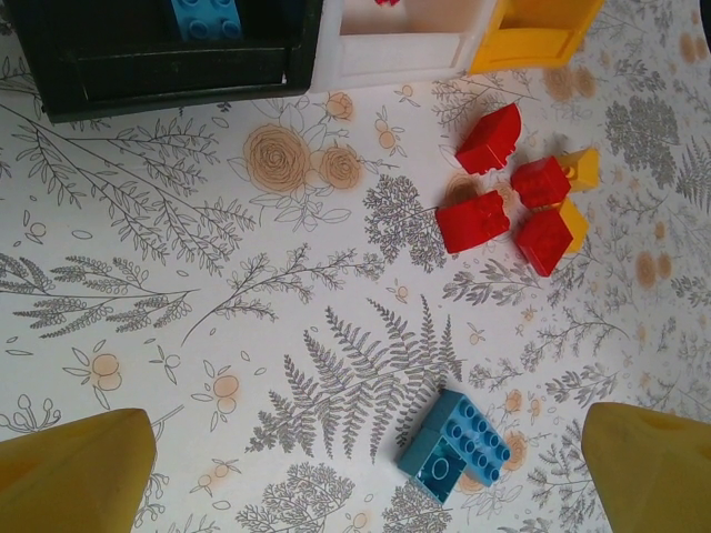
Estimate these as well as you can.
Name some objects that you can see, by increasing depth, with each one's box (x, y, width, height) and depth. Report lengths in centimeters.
black plastic bin: [4, 0, 318, 122], 16.4 cm
white plastic bin: [311, 0, 186, 92], 22.9 cm
blue toy brick: [398, 429, 69, 75], 26.7 cm
blue toy brick: [422, 390, 89, 96], 28.1 cm
red toy brick: [455, 103, 67, 71], 29.6 cm
yellow toy brick: [471, 0, 132, 73], 29.8 cm
red toy brick: [435, 191, 75, 62], 30.1 cm
red toy brick: [511, 157, 60, 52], 33.2 cm
red toy brick: [515, 209, 58, 67], 33.3 cm
yellow toy brick: [555, 148, 44, 44], 34.9 cm
yellow toy brick: [557, 198, 32, 55], 36.8 cm

